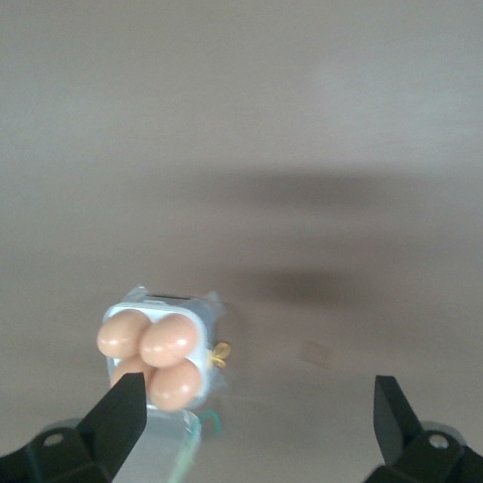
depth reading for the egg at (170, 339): 13.1 in
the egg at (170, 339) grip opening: 2.0 in
